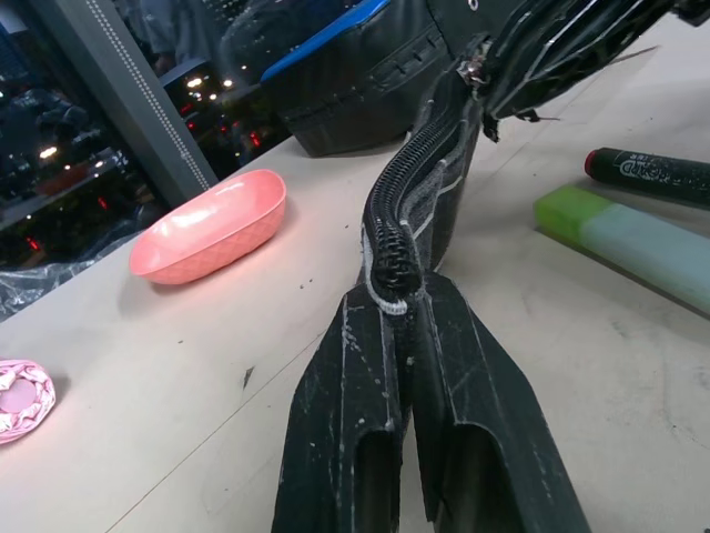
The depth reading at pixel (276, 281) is 316 millimetres.
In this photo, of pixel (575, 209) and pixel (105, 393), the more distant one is pixel (105, 393).
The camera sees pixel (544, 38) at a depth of 128 millimetres.
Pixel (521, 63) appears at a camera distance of 132 millimetres.
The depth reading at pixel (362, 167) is 445 millimetres.
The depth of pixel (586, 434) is 137 millimetres.
